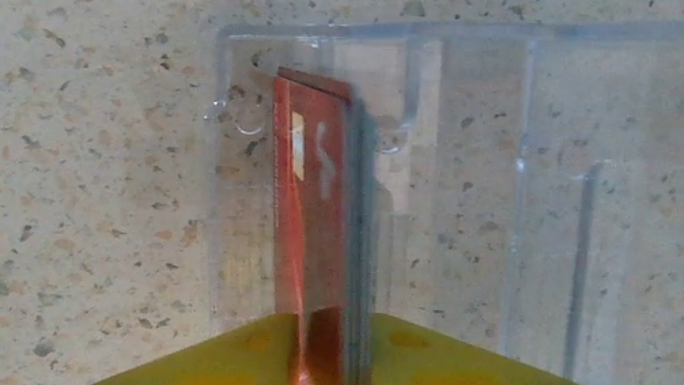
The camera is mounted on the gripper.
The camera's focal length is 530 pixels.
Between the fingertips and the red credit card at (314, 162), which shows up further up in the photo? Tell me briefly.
In the photo, the red credit card at (314, 162) appears further up.
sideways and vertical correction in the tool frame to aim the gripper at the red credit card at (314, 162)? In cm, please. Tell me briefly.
The gripper should go 0.2 centimeters left and 3.1 centimeters up.
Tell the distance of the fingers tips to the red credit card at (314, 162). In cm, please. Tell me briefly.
Something like 3.2 centimeters.
